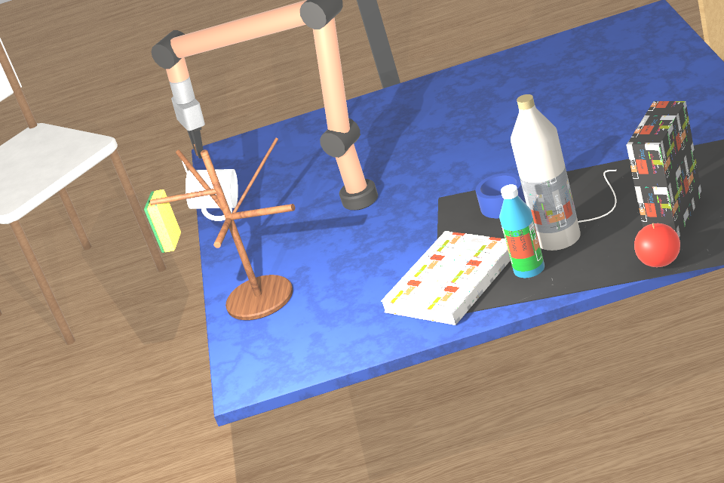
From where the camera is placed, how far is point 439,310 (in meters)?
2.615

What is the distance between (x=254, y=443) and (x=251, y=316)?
2.598 ft

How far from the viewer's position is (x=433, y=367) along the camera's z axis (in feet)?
11.724

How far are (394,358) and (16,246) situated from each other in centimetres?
250.7

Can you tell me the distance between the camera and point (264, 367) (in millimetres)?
2666

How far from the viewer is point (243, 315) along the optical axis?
2813mm

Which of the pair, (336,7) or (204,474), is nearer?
(336,7)

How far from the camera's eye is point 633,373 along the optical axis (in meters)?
3.343

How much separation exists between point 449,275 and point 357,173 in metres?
0.434

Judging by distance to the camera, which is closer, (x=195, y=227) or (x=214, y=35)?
(x=214, y=35)

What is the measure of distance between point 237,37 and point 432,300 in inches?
29.12

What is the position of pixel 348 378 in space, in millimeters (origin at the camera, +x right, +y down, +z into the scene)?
(-25, 250, 2584)

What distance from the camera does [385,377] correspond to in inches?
141.50

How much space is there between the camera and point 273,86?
17.324 ft

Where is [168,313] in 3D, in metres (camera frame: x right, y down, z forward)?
(-0.565, 0.210, 4.138)

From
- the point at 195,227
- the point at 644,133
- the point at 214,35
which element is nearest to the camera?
the point at 644,133

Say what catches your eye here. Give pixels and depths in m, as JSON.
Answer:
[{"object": "sponge", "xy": [163, 223], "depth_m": 2.738}]

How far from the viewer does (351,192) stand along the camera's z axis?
10.041ft
